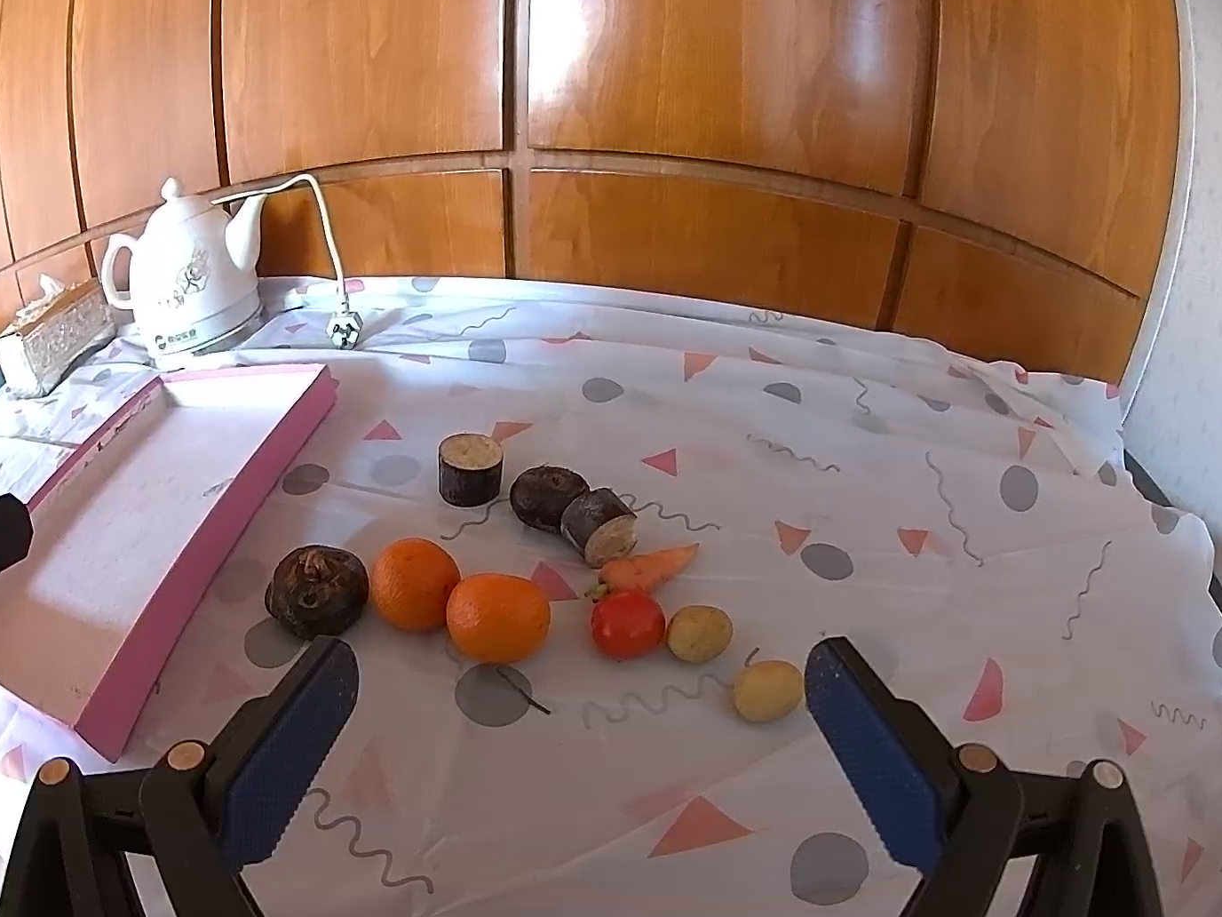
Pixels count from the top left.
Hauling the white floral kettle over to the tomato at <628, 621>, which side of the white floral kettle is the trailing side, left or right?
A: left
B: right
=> A
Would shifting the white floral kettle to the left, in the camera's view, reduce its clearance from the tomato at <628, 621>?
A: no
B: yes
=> A
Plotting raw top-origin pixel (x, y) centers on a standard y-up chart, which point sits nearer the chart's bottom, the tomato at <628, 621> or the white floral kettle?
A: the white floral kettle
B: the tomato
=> A
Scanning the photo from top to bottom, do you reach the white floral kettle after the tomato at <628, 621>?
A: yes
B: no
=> B
